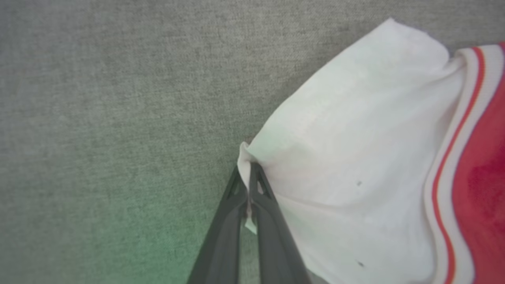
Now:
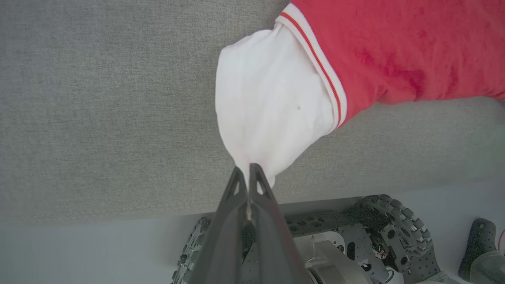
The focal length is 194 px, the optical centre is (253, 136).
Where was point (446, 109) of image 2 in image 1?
out of view
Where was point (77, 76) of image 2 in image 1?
out of view
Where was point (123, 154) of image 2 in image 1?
out of view
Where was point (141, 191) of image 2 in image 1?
out of view
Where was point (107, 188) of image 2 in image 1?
out of view
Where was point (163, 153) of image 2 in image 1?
out of view
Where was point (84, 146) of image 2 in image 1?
out of view
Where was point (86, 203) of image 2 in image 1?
out of view
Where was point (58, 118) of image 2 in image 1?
out of view
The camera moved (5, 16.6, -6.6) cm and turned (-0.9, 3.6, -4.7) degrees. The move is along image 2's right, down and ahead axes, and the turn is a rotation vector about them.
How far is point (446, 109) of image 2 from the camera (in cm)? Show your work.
In image 1: out of view, so can't triangulate
Depth ≈ 20.7 cm
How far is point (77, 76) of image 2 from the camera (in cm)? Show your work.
In image 1: out of view, so can't triangulate
Depth ≈ 15.9 cm
